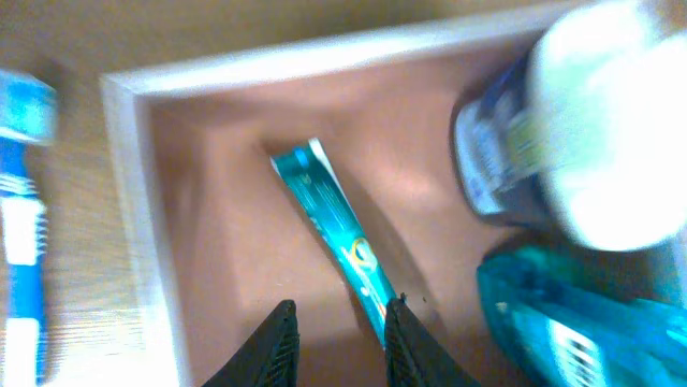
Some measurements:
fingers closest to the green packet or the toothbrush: The green packet.
